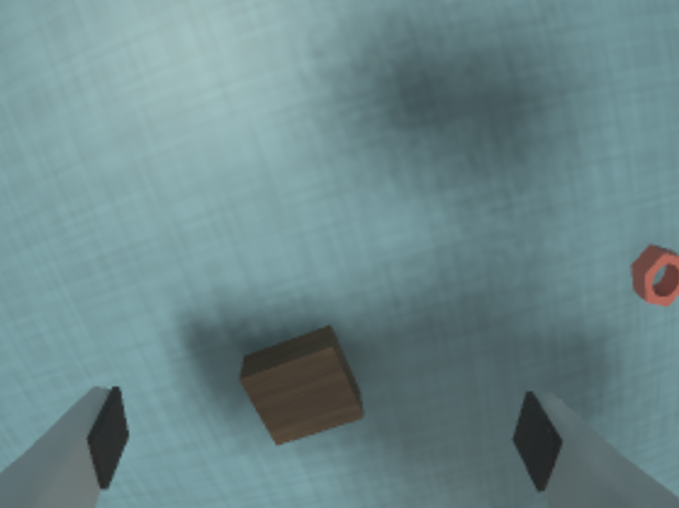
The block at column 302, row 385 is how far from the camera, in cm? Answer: The block at column 302, row 385 sits about 14.5 centimeters away.
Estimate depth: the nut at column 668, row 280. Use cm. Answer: I'd estimate 15.1 centimeters.
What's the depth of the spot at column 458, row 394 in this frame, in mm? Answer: That's 164 millimeters.
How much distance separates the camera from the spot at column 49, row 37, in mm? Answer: Depth: 122 millimeters.
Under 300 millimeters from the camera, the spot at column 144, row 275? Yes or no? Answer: Yes.
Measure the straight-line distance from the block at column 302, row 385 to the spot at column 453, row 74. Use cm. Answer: The distance is about 9.2 centimeters.
